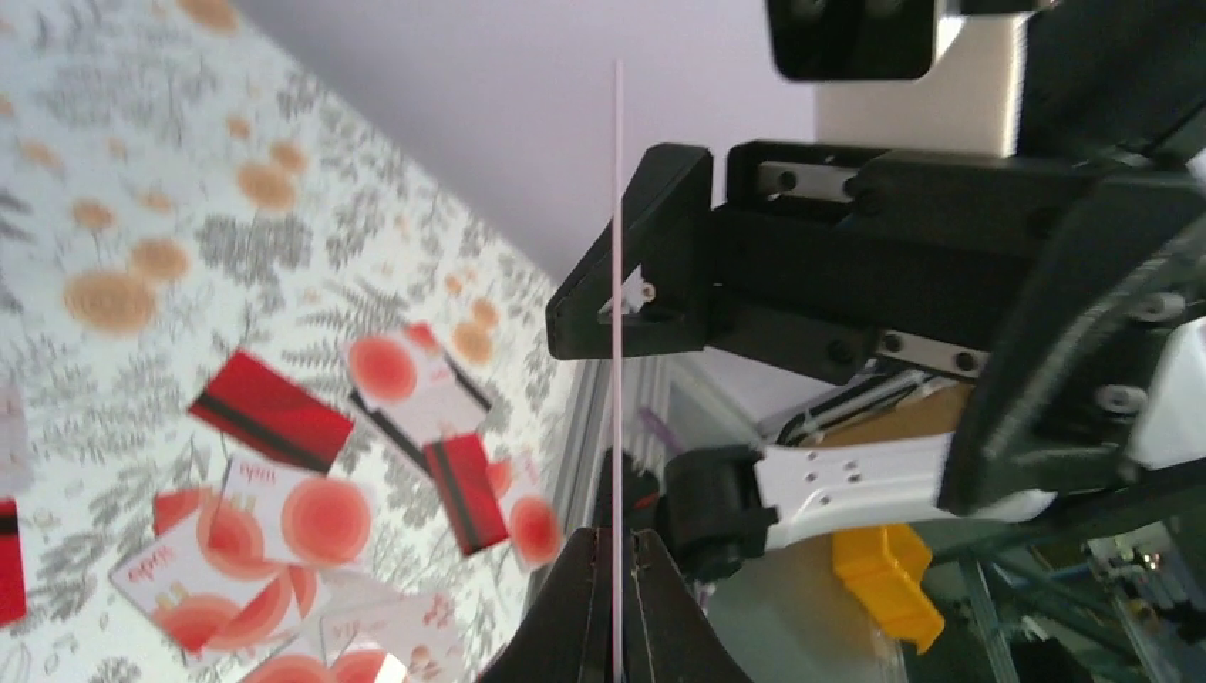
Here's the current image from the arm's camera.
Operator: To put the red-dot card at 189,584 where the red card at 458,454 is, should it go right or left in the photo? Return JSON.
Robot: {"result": "right"}
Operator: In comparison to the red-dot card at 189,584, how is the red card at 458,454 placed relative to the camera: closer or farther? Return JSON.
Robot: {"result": "farther"}
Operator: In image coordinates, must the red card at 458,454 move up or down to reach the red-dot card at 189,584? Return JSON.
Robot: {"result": "down"}
